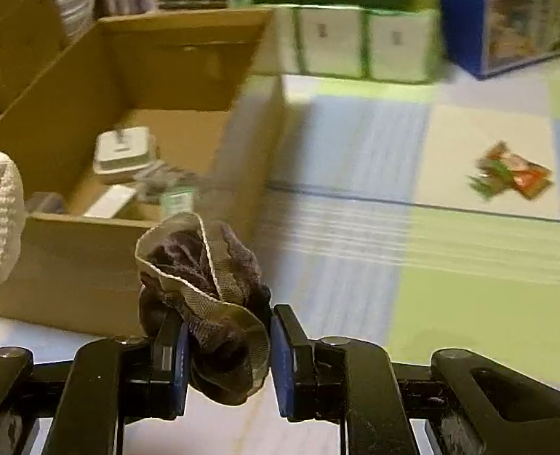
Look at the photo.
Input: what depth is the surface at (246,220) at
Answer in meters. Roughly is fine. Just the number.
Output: 0.46
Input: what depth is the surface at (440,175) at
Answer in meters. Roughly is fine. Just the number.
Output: 0.52
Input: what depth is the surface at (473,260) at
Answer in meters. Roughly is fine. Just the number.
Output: 0.44
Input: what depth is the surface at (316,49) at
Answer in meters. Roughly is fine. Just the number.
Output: 0.65
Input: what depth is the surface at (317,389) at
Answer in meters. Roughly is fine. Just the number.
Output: 0.10
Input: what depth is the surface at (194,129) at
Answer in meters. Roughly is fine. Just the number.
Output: 0.61
